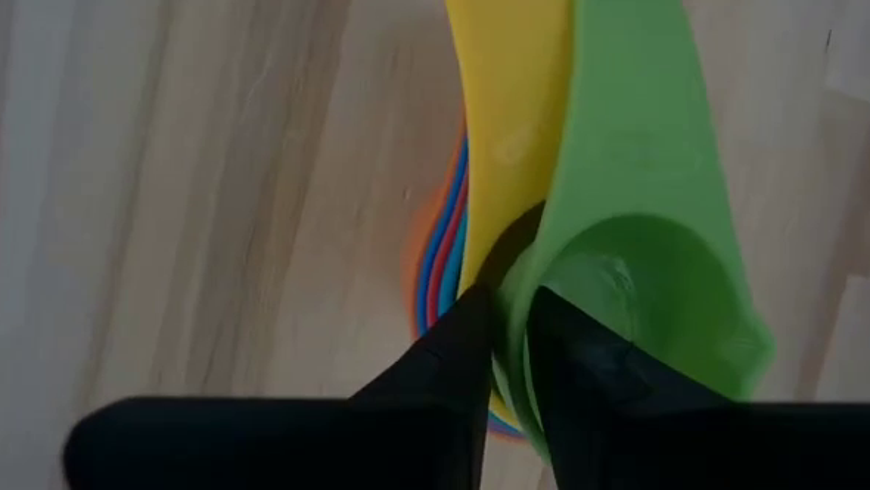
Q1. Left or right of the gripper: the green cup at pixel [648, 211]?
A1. Right

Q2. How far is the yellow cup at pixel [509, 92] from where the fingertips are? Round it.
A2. 0.05m

